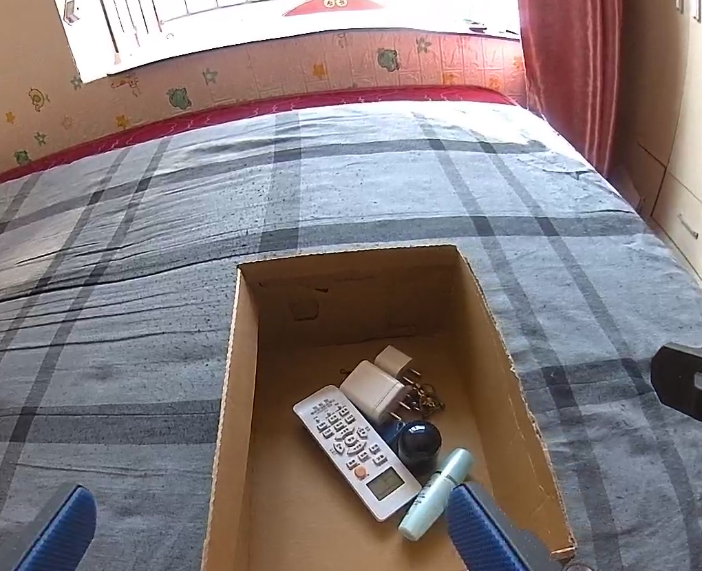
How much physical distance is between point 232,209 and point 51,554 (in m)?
0.68

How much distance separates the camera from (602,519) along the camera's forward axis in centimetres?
28.9

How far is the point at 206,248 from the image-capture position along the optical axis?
616 millimetres

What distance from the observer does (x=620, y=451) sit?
0.34 meters

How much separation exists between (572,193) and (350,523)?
693mm

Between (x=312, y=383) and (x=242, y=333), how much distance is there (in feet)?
0.36

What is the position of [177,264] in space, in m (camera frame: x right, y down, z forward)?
(-0.254, -0.036, 0.594)

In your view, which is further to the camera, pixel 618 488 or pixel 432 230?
pixel 432 230

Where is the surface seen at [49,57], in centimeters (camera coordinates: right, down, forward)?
(-96.5, -87.3, 105.3)

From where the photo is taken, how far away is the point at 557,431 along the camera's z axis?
1.196ft

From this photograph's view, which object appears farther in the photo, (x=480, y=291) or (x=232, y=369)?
(x=480, y=291)

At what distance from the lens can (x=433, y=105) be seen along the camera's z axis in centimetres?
100.6

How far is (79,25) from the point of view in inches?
41.88

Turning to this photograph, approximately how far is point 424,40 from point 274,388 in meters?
1.29

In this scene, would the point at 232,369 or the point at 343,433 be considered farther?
the point at 343,433

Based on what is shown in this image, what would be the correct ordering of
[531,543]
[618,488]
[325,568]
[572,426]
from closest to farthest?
[531,543]
[325,568]
[618,488]
[572,426]

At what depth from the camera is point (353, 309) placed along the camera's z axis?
1.440ft

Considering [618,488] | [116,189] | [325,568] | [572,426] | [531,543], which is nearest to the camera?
[531,543]

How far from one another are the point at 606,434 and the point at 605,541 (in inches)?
4.36

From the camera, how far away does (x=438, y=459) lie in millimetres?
348

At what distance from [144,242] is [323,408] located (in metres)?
0.47

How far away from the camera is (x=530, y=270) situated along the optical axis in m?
0.55

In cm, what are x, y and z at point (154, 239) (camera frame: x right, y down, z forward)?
(-32.3, -8.7, 65.5)
